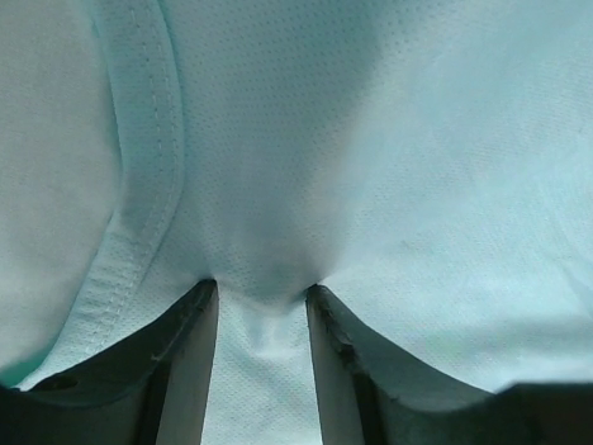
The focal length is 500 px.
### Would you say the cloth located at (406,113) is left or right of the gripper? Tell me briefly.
Should be right.

